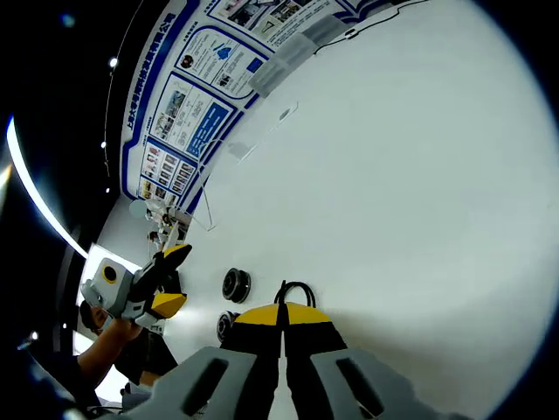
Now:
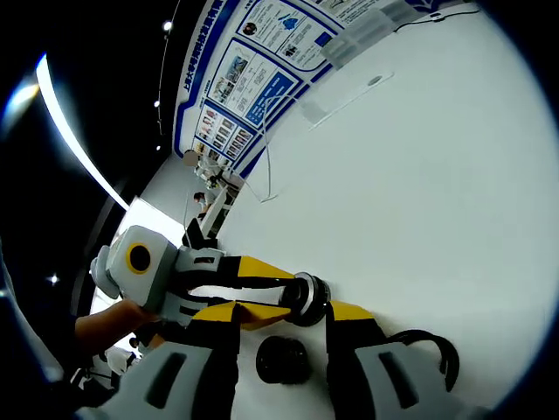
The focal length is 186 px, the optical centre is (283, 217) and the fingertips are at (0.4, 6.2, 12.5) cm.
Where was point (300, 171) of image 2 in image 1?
[231, 202]
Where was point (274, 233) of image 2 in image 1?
[219, 252]
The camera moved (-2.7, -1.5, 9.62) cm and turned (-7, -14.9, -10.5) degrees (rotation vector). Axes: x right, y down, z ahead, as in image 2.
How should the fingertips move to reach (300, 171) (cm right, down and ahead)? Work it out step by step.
In image 1: (231, 202)
Lens distortion: too large to triangulate
Depth by eye ~ 32.7 cm
Right of the camera ~ 3.0 cm
Down from the camera ~ -8.3 cm
From the fingertips = (right, down, depth) - fingertips = (3.0, -8.3, 32.7) - (0.4, 6.2, 12.5) = (2.6, -14.5, 20.2) cm
If I closed now, would that point be between the fingertips? no
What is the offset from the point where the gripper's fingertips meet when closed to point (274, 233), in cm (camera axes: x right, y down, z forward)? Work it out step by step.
In image 1: (219, 252)
Lens distortion: too large to triangulate
Depth by eye ~ 27.2 cm
Right of the camera = (x - centre x) * depth / focal length = (274 - 283) * 27.2 / 186 = -1.3 cm
Down from the camera = (y - centre y) * depth / focal length = (233 - 217) * 27.2 / 186 = 2.3 cm
From the fingertips = (right, down, depth) - fingertips = (-1.3, 2.3, 27.2) - (0.4, 6.2, 12.5) = (-1.7, -3.9, 14.7) cm
If I closed now, would that point be between the fingertips? no
